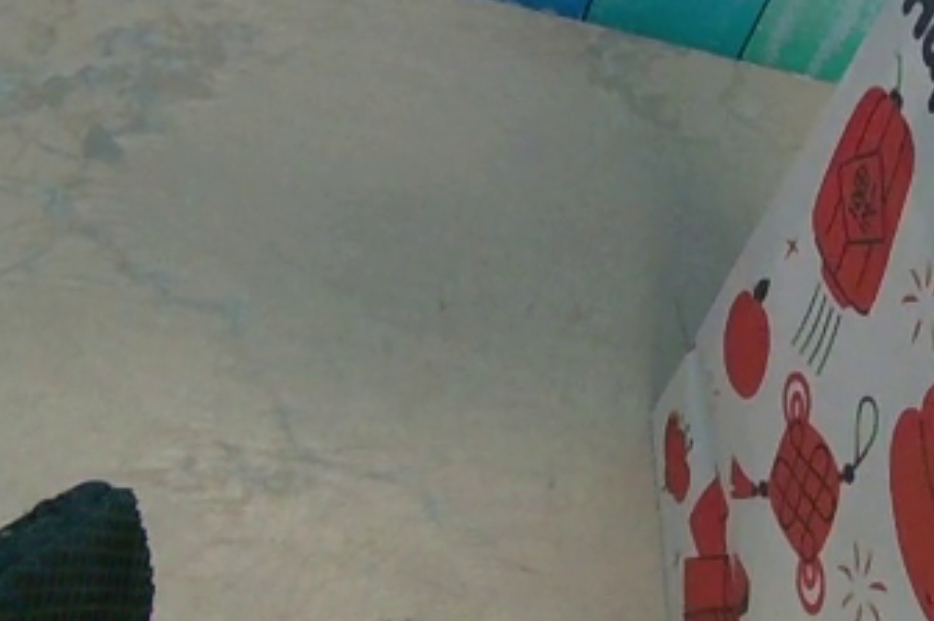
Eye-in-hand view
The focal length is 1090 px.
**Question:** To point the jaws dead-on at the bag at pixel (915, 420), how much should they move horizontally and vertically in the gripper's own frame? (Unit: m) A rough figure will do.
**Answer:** 0.07 meters right and 0.10 meters down

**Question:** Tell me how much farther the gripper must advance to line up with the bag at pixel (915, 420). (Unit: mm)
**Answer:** 129 millimeters

